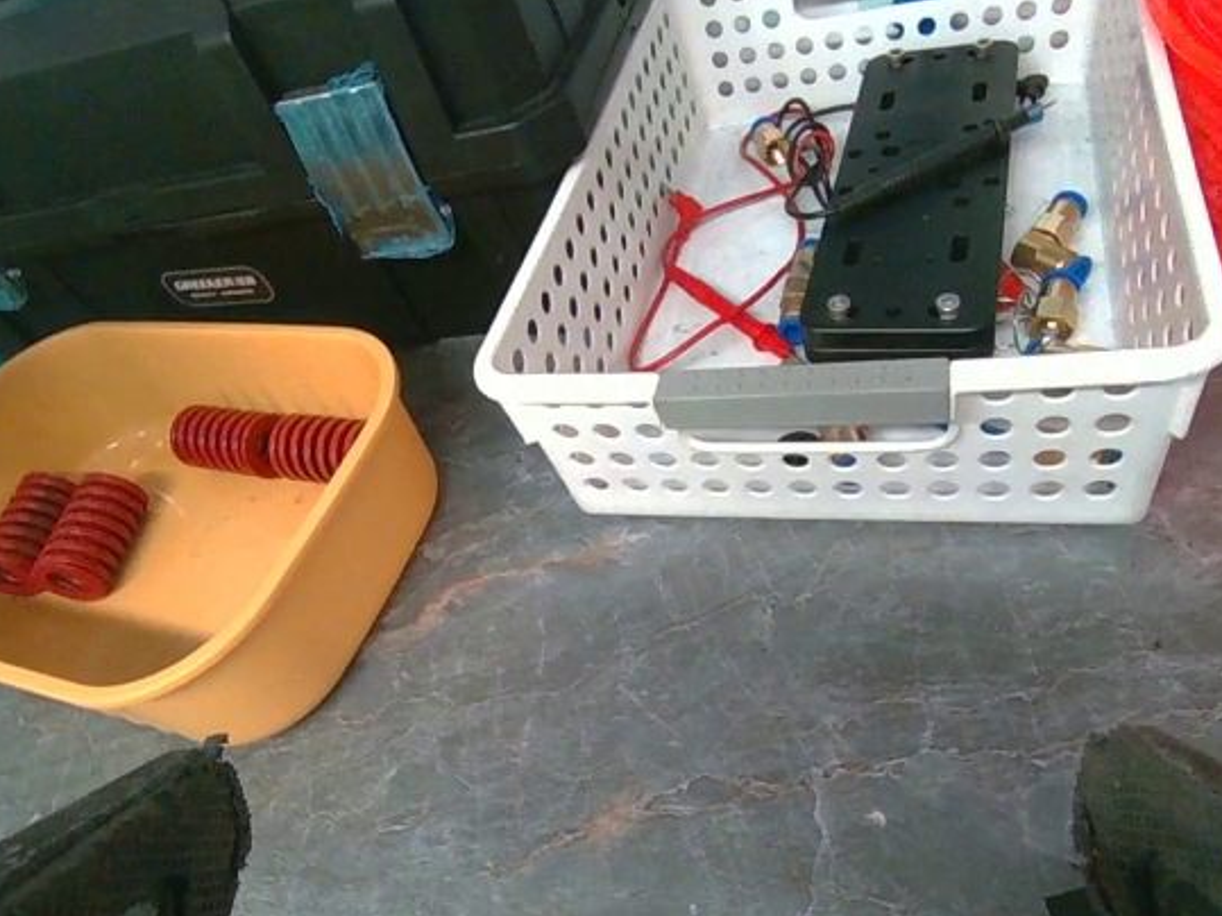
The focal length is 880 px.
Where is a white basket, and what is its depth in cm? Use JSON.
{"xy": [1057, 438], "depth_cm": 23.9}
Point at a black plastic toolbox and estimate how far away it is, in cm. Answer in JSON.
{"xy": [100, 146], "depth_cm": 35.8}
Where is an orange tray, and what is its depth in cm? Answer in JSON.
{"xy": [191, 665], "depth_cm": 25.8}
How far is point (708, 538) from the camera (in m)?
0.31
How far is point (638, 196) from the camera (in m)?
0.39
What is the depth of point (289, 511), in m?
0.38
